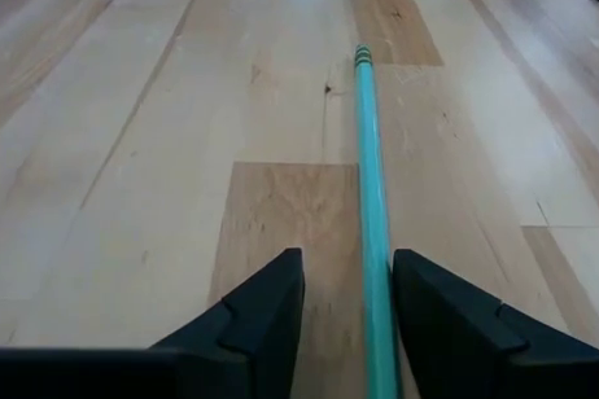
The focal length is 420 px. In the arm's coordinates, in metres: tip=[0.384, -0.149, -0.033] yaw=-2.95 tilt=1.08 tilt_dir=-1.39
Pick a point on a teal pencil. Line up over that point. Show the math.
Teal pencil: at (368, 207)
Spot straight below the gripper: (345, 293)
Offset right in the image ≈ 0.010 m
Offset up in the image ≈ 0.032 m
Image right, in the arm's axes = (cos(yaw), sin(yaw)) = (cos(-2.95), sin(-2.95)) = (-0.982, -0.190)
Image up, in the arm's axes = (-sin(yaw), cos(yaw)) = (0.190, -0.982)
Move = offset right · image right + offset up · image up = 0.010 · (-0.982, -0.190) + 0.032 · (0.190, -0.982) = (-0.004, -0.033) m
New position = tip + move = (0.384, -0.149) + (-0.004, -0.033) = (0.380, -0.182) m
Distance to move = √((-0.004)² + (-0.033)²) = 0.033 m
Lined up before the move (within 0.02 m)? 0.033 ≥ 0.02, so no
